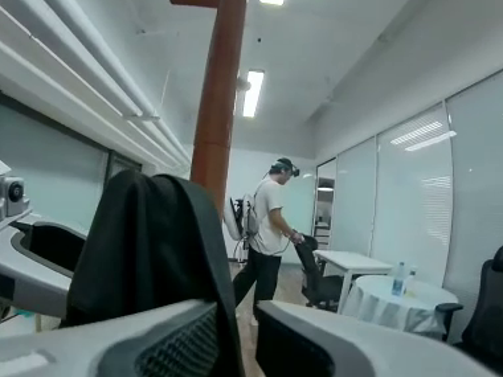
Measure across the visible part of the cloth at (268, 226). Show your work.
True size ~ 74.1 cm
Edge pixels: (268, 177), (268, 254)
Size in pixels = 254 - 177 = 77 px
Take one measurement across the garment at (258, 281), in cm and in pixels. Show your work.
True size ~ 40.5 cm
Edge pixels: (239, 271), (274, 290)
Size in pixels = sqrt((274 - 239)**2 + (290 - 271)**2) = 40 px
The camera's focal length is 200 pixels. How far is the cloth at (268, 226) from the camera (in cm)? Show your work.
Distance = focal length * true size / size in pixels = 200 * 74.1 / 77 = 192.5 cm
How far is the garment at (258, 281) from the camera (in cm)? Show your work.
Distance = focal length * true size / size in pixels = 200 * 40.5 / 40 = 202.5 cm
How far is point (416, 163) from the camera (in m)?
1.673
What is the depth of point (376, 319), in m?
1.050
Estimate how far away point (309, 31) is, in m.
1.948
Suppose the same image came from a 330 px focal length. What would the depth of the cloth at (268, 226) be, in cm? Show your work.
Distance = focal length * true size / size in pixels = 330 * 74.1 / 77 = 317.6 cm
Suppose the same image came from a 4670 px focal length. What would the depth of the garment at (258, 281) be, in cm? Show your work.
Distance = focal length * true size / size in pixels = 4670 * 40.5 / 40 = 4728.4 cm
